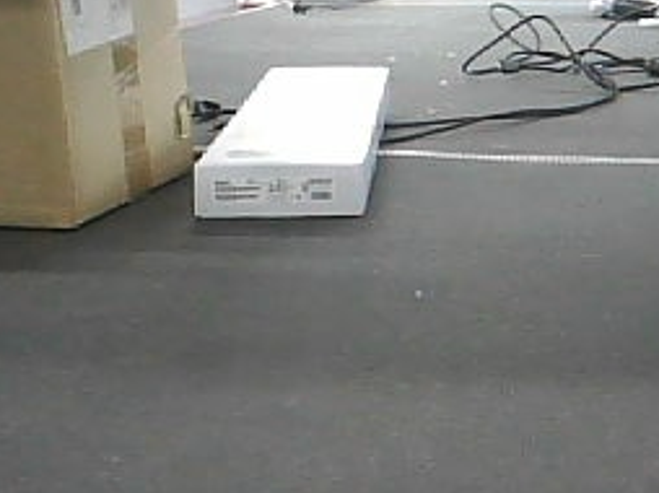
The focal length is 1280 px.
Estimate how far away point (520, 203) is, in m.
1.137
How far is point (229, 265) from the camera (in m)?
0.939
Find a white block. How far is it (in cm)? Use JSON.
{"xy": [297, 151], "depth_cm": 110.0}
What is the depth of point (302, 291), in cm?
88.5
